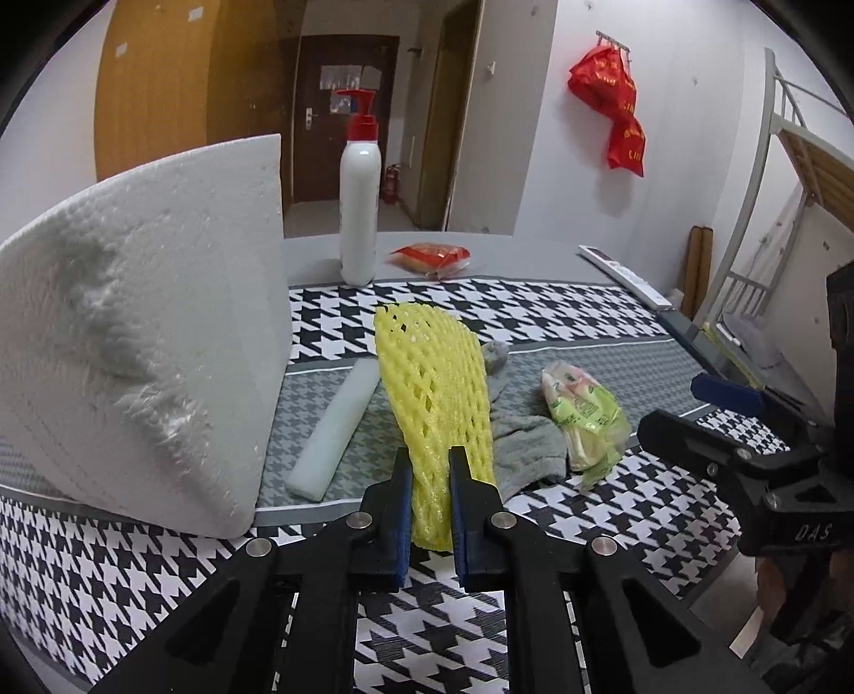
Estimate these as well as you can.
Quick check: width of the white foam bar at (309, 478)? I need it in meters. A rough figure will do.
0.02 m or so.
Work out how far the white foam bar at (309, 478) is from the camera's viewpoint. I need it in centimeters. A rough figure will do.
Approximately 16 cm.
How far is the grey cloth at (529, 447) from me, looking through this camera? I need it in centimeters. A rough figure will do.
That's 18 cm.
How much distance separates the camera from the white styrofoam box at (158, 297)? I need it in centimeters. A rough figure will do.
It's about 7 cm away.
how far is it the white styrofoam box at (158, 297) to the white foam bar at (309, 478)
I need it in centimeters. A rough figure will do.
About 12 cm apart.
